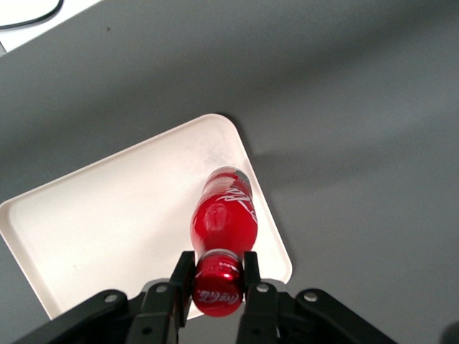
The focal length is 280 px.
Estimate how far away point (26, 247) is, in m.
0.407
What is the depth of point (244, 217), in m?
0.195
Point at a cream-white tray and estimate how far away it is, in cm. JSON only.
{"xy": [105, 226], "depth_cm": 39.5}
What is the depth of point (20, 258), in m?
0.409
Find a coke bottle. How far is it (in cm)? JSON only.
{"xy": [224, 220], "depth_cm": 18.6}
